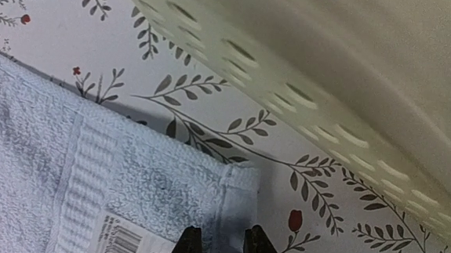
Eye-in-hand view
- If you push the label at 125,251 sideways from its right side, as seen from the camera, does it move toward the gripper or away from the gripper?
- away from the gripper
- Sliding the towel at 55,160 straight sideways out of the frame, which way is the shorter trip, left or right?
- left
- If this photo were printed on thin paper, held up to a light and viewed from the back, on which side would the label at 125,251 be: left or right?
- right
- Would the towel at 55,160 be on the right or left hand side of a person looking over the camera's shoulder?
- left
